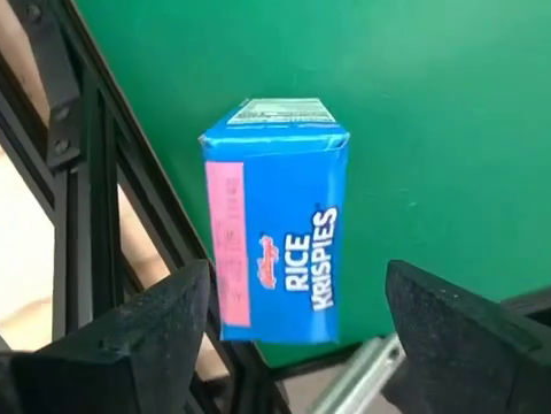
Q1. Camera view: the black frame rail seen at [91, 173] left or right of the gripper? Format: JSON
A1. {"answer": "left"}

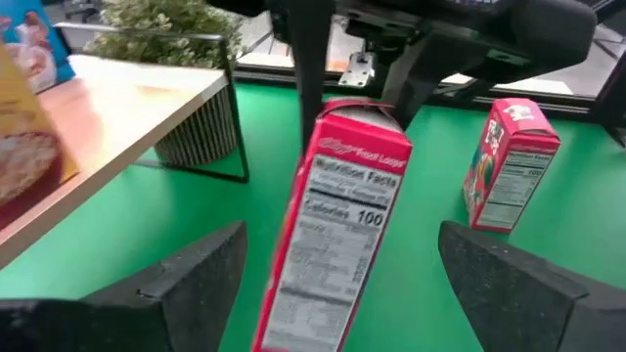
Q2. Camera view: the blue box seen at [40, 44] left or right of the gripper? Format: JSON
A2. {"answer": "left"}

